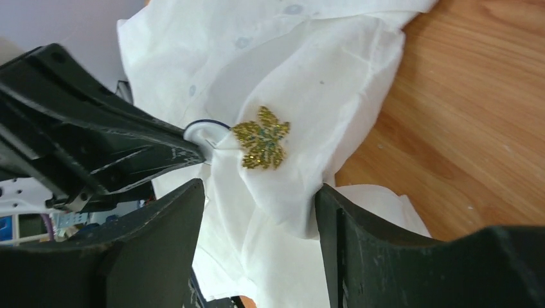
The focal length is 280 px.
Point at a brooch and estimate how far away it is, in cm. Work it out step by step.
Pixel: (260, 146)
Edges: (235, 137), (284, 137)
Size in pixels = 284 − 235 = 49 px
Actual size ≈ 3.1 cm
Distance = focal length × actual size ÷ size in pixels = 280 × 3.1 ÷ 49 = 17.7 cm
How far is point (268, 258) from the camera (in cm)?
19.7
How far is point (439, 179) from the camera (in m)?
0.181
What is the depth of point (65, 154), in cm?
17.9
